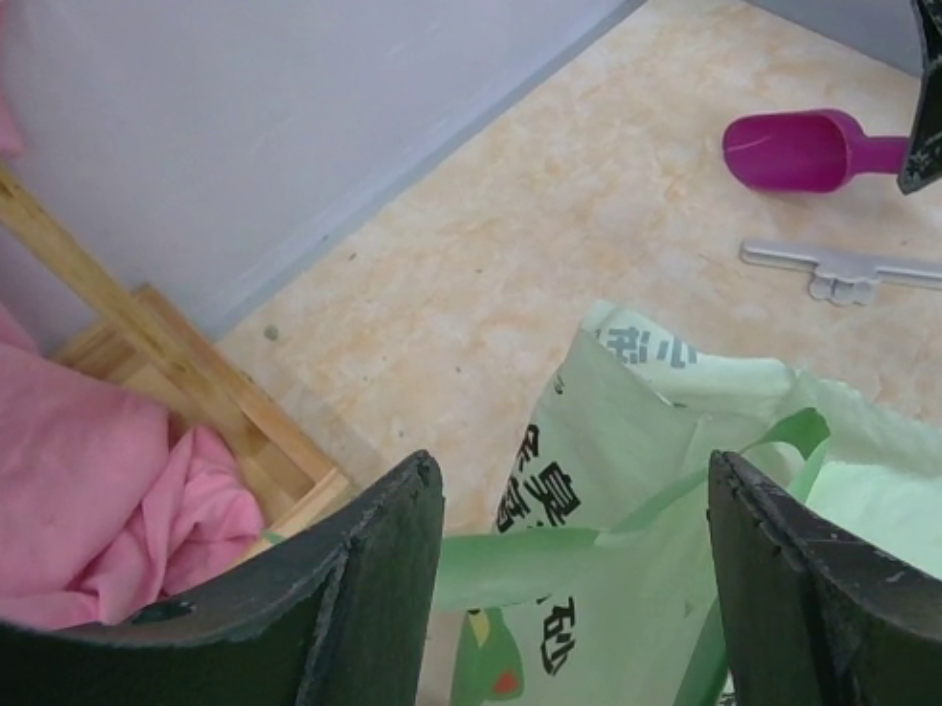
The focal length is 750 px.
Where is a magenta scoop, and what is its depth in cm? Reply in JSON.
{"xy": [810, 150], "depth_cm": 54.5}
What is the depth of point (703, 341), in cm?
53.2
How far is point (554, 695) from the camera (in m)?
0.262
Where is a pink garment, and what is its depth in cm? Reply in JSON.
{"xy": [83, 519], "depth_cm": 40.9}
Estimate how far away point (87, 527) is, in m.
0.409
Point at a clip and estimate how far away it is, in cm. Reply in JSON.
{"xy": [849, 278], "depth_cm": 53.0}
